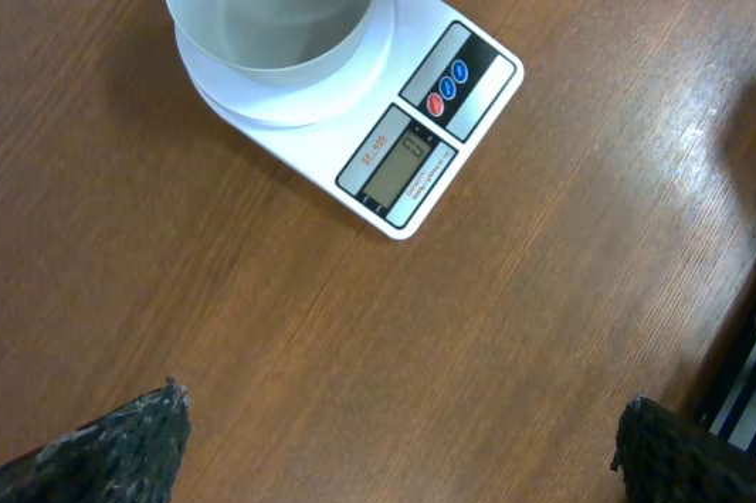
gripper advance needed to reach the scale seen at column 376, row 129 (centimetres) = 24
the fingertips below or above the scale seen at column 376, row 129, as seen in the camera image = below
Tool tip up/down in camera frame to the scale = up
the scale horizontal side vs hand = left
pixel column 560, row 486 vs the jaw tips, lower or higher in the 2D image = lower
